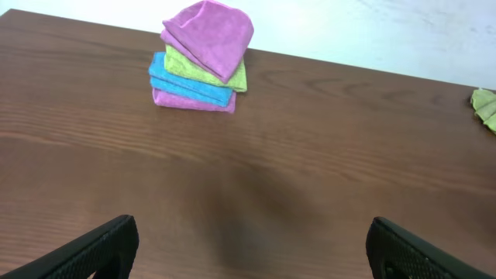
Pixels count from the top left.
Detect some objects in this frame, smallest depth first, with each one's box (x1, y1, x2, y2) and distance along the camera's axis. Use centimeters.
green cloth: [164, 45, 247, 92], 42.6 cm
blue cloth: [149, 52, 232, 107], 44.3 cm
purple cloth: [160, 0, 254, 83], 44.4 cm
purple cloth: [153, 88, 236, 113], 44.7 cm

